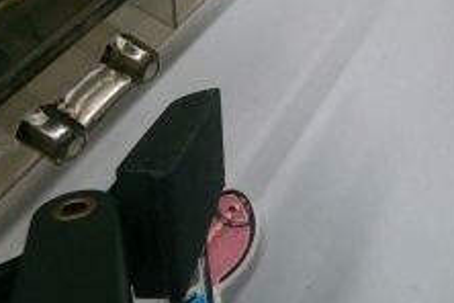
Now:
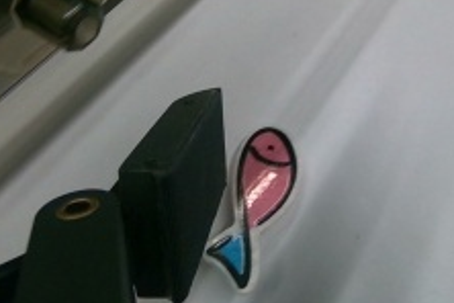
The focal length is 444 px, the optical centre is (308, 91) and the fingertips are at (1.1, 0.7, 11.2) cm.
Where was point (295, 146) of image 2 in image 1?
[254, 206]
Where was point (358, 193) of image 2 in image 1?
[309, 247]
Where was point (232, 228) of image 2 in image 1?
[197, 285]
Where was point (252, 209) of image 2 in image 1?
[214, 268]
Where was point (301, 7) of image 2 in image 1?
[260, 74]
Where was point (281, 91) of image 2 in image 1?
[242, 154]
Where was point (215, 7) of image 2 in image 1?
[181, 76]
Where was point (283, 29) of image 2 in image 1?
[243, 96]
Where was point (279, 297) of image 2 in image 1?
out of view
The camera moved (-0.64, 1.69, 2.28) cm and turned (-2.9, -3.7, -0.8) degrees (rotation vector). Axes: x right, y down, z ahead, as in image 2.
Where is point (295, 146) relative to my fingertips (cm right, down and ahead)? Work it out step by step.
Match in image 1: (254, 206)
Lens distortion: small
With the camera's turn undone = (254, 206) rotated by (2.9, 3.7, 0.8) degrees = (282, 181)
Shift in y = 181 - 146 = 35 px
Pixels from centre = 181 - 91 = 90 px
Depth = (focal length * move down - pixels from centre * move ahead) / shift = (444 * 1.69 - 90 * 2.28) / 35 = (750.36 - 205.2) / 35 = 545.16 / 35 = 15.6 cm
Right of the camera = (x - centre x) * depth / focal length = (295 - 308) * 15.6 / 444 = -0.5 cm
Down from the camera = (y - centre y) * depth / focal length = (146 - 91) * 15.6 / 444 = 1.9 cm
From the fingertips = (right, down, depth) - fingertips = (-0.5, 1.9, 15.6) - (1.1, 0.7, 11.2) = (-1.6, 1.2, 4.4) cm
Between the fingers? no
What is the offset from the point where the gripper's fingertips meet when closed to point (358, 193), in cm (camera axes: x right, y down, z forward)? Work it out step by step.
Match in image 1: (309, 247)
Lens distortion: small
With the camera's turn undone = (309, 247) rotated by (2.9, 3.7, 0.8) degrees = (335, 223)
Shift in y = 223 - 193 = 30 px
Pixels from centre = 223 - 91 = 132 px
Depth = (focal length * move down - pixels from centre * move ahead) / shift = (444 * 1.69 - 132 * 2.28) / 30 = (750.36 - 300.96) / 30 = 449.4 / 30 = 15.0 cm
Right of the camera = (x - centre x) * depth / focal length = (358 - 308) * 15.0 / 444 = 1.7 cm
Down from the camera = (y - centre y) * depth / focal length = (193 - 91) * 15.0 / 444 = 3.4 cm
From the fingertips = (right, down, depth) - fingertips = (1.7, 3.4, 15.0) - (1.1, 0.7, 11.2) = (0.6, 2.7, 3.8) cm
Between the fingers? no
